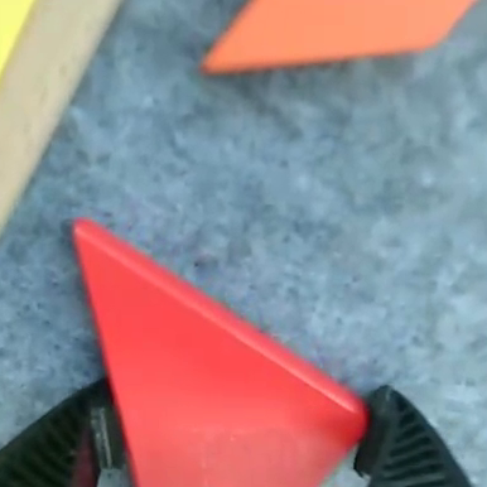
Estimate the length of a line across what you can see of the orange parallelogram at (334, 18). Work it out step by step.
Real size ~ 3.6 cm
Endpoints: (223, 31), (472, 4)
Apparent size = sqrt((472 - 223)**2 + (31 - 4)**2) = 250 px
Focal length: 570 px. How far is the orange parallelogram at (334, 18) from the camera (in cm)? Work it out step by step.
Depth = focal length * real size / apparent size = 570 * 3.6 / 250 = 8.2 cm
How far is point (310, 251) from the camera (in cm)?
10.4
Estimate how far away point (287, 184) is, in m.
0.100
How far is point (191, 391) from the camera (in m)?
0.104
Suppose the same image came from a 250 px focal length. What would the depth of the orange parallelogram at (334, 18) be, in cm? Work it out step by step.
Depth = focal length * real size / apparent size = 250 * 3.6 / 250 = 3.6 cm
